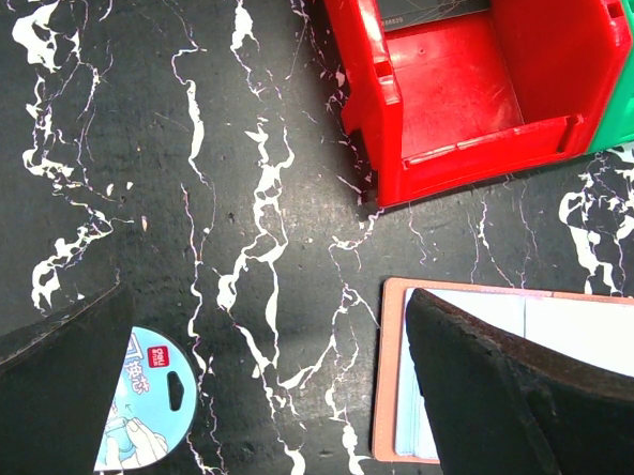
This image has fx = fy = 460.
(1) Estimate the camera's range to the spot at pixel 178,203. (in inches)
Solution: 10.6 in
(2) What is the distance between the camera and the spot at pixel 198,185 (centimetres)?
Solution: 27.1 cm
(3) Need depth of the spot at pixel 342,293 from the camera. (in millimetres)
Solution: 276 mm
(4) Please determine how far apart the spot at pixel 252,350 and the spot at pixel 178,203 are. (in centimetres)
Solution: 9.6 cm
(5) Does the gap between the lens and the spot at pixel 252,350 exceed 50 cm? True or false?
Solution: false
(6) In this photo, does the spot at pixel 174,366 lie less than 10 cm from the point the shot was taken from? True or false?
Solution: false
